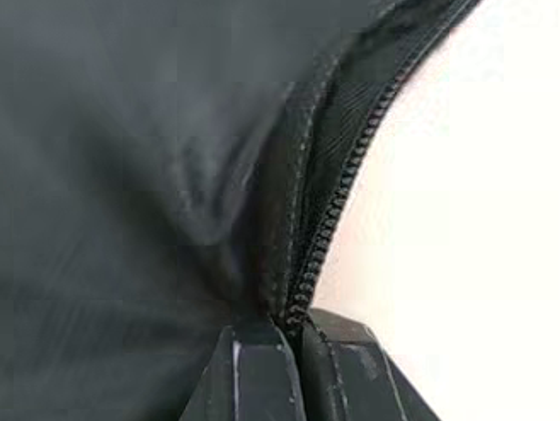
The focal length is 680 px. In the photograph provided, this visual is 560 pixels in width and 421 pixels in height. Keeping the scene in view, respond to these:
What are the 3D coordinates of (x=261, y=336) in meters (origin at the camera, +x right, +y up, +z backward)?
(-0.002, -0.015, -0.081)

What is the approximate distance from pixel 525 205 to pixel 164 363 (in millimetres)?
75

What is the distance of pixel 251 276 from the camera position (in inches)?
4.06

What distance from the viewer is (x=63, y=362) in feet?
0.339

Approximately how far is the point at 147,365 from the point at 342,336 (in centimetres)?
3.4

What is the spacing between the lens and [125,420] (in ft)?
0.308

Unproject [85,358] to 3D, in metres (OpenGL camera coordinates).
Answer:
(-0.031, -0.023, -0.103)

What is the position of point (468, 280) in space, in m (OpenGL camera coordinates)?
(0.033, -0.013, -0.121)

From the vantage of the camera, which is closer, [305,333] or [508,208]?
[305,333]

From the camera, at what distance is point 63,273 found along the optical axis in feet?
0.363

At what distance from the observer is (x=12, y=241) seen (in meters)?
0.116

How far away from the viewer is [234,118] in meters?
0.119

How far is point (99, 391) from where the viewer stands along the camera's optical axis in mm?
99

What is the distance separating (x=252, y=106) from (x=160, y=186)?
0.022 metres

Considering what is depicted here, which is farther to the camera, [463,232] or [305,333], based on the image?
[463,232]

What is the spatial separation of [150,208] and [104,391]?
3.1 centimetres

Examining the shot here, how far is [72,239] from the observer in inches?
4.49

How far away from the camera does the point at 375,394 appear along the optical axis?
72 millimetres

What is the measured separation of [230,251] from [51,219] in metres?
0.035

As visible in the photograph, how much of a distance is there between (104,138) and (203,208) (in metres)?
0.027
